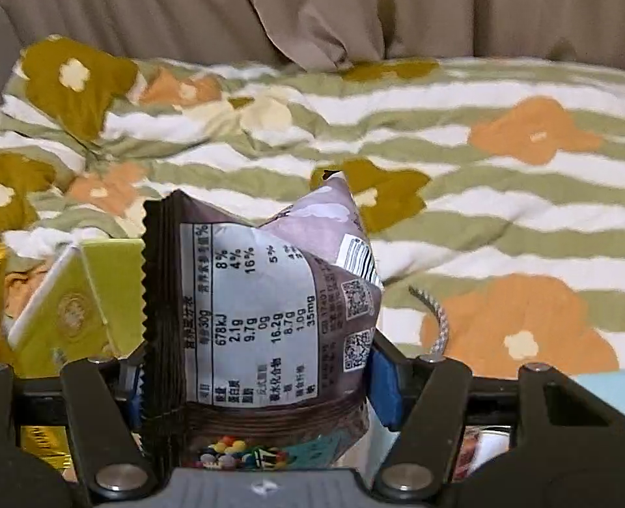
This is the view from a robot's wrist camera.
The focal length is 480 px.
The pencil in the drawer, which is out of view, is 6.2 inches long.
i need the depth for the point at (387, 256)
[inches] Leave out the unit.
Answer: 28.5
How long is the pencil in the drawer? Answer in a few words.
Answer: 6.2 inches
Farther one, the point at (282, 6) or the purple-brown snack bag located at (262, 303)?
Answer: point at (282, 6)
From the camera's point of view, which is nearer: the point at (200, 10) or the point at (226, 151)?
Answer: point at (226, 151)
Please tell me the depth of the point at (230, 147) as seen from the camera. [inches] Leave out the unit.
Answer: 39.3
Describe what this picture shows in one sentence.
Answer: A black gripper holds a purple-brown snack packet with a nutrition label in front of a green-and-white striped cover with orange and mustard flowers.
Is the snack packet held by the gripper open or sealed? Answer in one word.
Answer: Sealed
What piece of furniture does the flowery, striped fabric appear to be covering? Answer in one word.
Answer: Bed
